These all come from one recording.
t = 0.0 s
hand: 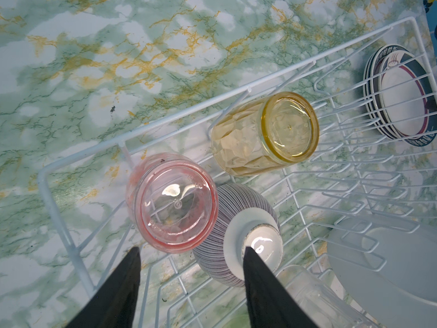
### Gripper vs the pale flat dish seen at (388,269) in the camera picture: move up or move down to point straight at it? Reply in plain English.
The answer is down.

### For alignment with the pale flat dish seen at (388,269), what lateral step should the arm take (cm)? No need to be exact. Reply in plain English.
25 centimeters right.

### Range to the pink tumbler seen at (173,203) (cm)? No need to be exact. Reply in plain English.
The pink tumbler seen at (173,203) sits about 13 centimeters away.

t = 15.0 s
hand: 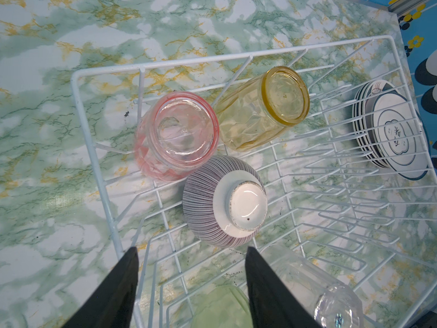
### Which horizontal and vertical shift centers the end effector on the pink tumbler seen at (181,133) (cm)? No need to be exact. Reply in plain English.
The move is 1 centimeter left and 3 centimeters up.

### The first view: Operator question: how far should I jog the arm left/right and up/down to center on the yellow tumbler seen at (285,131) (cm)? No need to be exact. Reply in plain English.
Shift it 9 centimeters right and 3 centimeters up.

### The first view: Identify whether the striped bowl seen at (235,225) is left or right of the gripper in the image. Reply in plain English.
Right, that's it.

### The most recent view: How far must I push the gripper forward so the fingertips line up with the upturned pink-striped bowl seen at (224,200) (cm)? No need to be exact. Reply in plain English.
Approx. 10 centimeters.

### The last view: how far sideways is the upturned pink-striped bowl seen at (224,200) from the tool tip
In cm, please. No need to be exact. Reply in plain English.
Should be 4 centimeters right.

